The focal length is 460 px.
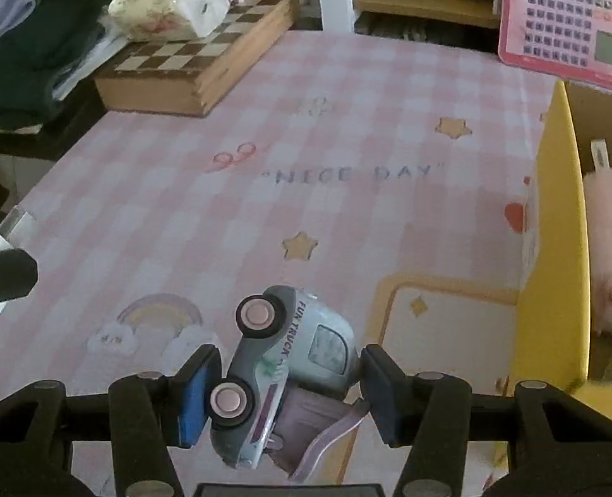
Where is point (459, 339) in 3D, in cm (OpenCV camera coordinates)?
(9.1, 5.4, 26.4)

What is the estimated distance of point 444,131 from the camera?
1.304ft

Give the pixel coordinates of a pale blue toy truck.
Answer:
(282, 366)

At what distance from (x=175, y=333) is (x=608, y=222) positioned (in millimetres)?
286

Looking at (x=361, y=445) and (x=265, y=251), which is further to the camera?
(x=265, y=251)

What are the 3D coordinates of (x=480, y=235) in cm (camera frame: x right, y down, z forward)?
(12.3, -0.9, 31.4)

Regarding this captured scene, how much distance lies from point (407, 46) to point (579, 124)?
1.014ft

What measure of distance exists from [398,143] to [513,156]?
0.101 metres

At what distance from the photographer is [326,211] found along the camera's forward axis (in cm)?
34.6

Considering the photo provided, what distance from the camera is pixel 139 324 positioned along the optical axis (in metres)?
0.296

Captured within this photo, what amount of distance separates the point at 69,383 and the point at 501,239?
30.8 cm

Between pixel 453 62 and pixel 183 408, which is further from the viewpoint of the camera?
pixel 453 62

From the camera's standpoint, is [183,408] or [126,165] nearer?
[183,408]

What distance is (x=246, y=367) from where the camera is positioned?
0.115 metres

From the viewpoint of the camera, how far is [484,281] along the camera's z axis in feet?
0.945

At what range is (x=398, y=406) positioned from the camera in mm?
93

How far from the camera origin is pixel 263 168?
0.389 meters

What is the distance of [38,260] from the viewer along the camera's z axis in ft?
1.141

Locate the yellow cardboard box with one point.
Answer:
(553, 265)
